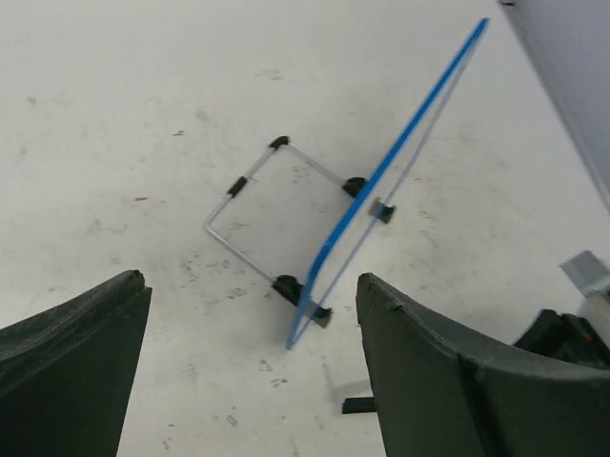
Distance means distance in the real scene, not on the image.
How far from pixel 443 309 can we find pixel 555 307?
0.187 metres

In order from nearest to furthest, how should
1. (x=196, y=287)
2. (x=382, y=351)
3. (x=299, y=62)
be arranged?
(x=382, y=351)
(x=196, y=287)
(x=299, y=62)

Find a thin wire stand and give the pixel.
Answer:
[243,181]

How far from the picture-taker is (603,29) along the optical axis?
75.5 centimetres

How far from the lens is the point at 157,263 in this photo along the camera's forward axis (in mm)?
402

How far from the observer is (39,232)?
1.206ft

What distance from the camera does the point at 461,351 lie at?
8.0 cm

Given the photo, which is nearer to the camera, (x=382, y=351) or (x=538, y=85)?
(x=382, y=351)

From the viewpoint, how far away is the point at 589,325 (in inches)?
13.38

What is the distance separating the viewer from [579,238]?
2.175 feet

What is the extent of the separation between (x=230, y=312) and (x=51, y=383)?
1.122ft

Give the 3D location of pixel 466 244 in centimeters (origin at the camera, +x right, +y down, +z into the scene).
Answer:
(21.2, 2.1, 57.0)

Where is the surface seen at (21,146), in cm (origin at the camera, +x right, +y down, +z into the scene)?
(-28.6, -8.3, 38.7)

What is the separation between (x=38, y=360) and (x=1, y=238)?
1.187 feet

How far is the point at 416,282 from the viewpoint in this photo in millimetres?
517

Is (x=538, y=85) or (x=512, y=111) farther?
(x=538, y=85)

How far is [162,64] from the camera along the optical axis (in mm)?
482

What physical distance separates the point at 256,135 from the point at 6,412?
459 millimetres
